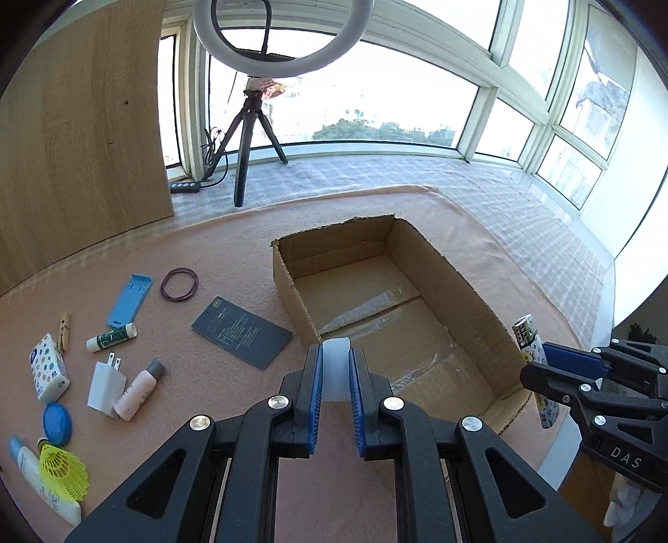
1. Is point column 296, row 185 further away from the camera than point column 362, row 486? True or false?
true
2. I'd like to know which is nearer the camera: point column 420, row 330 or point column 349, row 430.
point column 349, row 430
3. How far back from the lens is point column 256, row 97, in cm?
32.9 cm
